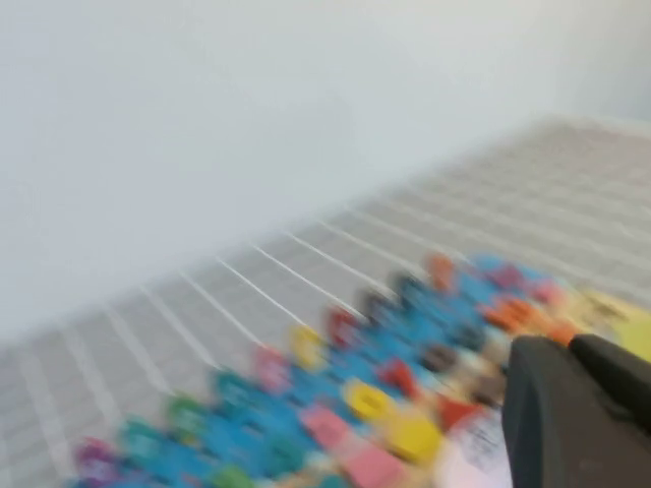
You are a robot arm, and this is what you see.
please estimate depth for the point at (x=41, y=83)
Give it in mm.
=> 623
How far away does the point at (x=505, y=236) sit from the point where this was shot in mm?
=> 719
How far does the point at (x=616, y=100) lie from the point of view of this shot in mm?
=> 1161
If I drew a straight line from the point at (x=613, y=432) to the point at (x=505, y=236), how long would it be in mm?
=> 664
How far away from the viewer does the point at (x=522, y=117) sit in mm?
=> 1037
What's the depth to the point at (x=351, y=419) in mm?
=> 468
